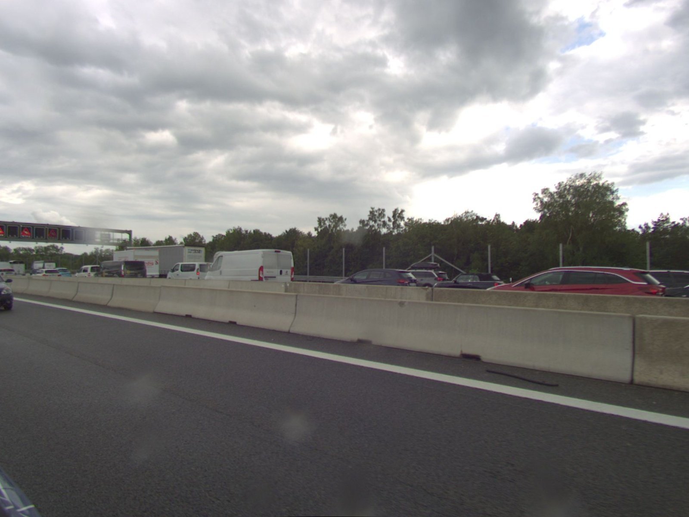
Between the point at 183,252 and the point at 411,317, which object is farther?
the point at 183,252

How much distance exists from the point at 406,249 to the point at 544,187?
22.8m

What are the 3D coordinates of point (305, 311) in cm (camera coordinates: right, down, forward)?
(-81, 107, 893)

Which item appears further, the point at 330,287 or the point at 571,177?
the point at 571,177

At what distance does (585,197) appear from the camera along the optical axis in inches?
2264

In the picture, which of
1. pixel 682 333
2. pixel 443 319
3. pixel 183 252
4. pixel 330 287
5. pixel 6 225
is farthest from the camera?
pixel 6 225

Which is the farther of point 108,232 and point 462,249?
point 108,232

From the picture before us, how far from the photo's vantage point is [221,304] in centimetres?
1080

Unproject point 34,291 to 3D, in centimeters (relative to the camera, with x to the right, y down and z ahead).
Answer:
(-1517, 159, 2056)

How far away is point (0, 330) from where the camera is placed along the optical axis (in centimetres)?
930

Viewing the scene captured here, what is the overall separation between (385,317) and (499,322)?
6.61 feet

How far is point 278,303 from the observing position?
949cm

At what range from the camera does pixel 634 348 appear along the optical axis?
17.5 feet

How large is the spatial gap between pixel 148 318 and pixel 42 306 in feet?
19.9

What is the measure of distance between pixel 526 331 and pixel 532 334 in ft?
0.31

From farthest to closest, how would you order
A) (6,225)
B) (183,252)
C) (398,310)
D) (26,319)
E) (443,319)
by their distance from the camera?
(6,225), (183,252), (26,319), (398,310), (443,319)

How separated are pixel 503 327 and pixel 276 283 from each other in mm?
10795

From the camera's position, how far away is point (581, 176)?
192 feet

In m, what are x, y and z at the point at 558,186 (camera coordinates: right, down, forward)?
(29.53, -9.70, 60.32)

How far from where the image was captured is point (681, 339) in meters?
5.06

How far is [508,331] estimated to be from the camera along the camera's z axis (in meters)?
6.25

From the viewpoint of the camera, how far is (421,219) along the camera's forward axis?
79858 mm

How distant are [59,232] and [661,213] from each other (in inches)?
4068
